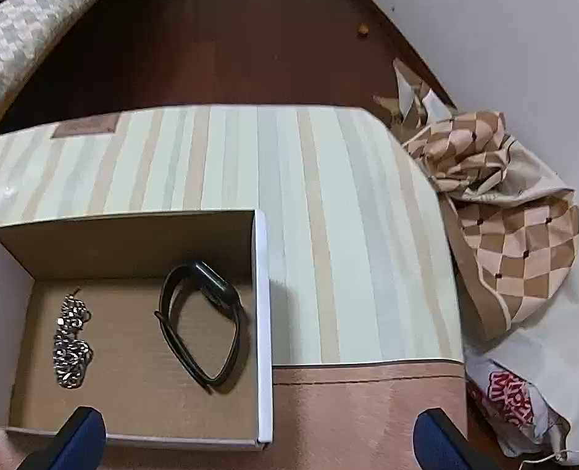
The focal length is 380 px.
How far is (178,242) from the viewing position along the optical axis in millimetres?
218

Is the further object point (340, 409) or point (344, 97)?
point (344, 97)

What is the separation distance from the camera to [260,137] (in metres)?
0.340

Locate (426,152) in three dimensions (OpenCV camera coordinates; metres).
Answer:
(0.231, -0.146, 0.610)

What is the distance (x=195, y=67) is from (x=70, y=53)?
65.4 cm

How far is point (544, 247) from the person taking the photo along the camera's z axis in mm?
567

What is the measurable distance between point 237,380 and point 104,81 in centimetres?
132.5

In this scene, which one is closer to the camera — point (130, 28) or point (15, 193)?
point (15, 193)

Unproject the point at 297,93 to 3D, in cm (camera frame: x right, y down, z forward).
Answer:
(3.1, -45.7, 116.6)

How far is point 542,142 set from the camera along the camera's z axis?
714 millimetres

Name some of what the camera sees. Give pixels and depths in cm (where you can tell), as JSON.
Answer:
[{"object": "black wristband", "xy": [202, 314], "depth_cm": 23.6}, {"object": "table", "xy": [323, 192], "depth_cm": 30.6}, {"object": "silver chain", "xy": [70, 338]}]

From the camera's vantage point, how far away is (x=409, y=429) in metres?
0.205

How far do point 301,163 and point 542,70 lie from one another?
744mm

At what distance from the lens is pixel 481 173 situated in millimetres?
628

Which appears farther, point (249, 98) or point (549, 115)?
point (249, 98)

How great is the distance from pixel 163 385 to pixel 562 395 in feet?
1.898

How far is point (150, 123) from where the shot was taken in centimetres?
34.8

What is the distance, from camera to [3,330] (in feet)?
0.632
